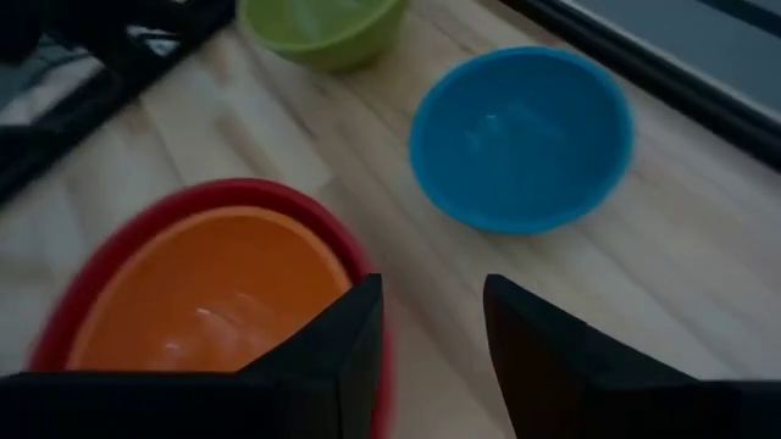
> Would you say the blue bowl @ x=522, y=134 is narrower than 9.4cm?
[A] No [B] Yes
[A] No
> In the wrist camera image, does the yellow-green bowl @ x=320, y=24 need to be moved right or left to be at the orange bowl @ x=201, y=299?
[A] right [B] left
[B] left
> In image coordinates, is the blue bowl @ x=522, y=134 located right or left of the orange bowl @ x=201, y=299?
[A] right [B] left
[A] right
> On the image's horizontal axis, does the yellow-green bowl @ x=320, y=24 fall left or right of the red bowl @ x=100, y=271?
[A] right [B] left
[A] right
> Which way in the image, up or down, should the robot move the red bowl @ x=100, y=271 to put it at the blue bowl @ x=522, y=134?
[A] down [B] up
[B] up
